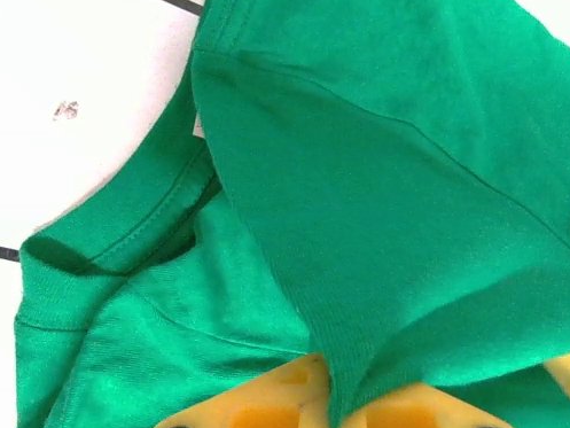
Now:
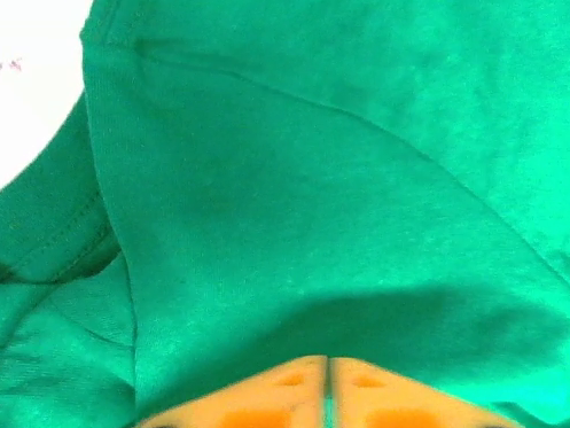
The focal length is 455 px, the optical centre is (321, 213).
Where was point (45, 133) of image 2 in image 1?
[97, 171]
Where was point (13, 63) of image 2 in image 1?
[69, 107]
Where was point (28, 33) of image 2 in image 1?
[83, 80]
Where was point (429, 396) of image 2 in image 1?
on the gripper
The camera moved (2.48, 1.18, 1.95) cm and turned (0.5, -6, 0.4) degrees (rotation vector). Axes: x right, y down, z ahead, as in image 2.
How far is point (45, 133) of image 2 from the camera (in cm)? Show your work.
In image 1: (97, 171)
Lens distortion: small
With the camera's turn undone = (97, 171) rotated by (-0.5, 6, -0.4) degrees = (153, 178)
Parallax in x = 153 − 45 = 108 px
Pixels from centre = 153 − 321 = -168 px
Depth = (focal length × move right − pixels from centre × move ahead) ÷ parallax = (455 × 2.48 − (-168) × 1.95) ÷ 108 = (1128.4 − (-327.6)) ÷ 108 = 1456 ÷ 108 = 13.5 cm
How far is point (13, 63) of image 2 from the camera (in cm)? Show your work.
In image 1: (69, 107)
Lens distortion: small
With the camera's turn undone = (69, 107) rotated by (-0.5, 6, -0.4) degrees = (128, 118)
Parallax in x = 128 − 13 = 115 px
Pixels from centre = 128 − 321 = -193 px
Depth = (focal length × move right − pixels from centre × move ahead) ÷ parallax = (455 × 2.48 − (-193) × 1.95) ÷ 115 = (1128.4 − (-376.35)) ÷ 115 = 1504.75 ÷ 115 = 13.1 cm
